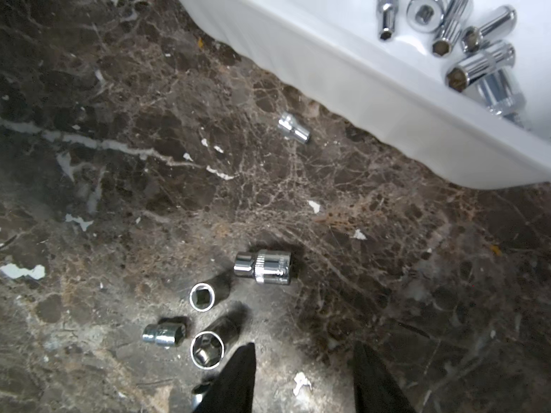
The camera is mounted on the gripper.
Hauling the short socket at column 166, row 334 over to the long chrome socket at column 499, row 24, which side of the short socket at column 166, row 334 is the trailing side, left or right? left
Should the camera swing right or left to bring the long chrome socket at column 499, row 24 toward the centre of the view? right
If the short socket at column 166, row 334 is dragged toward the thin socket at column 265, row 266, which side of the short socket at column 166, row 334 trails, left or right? left
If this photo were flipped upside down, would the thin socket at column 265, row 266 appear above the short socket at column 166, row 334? no
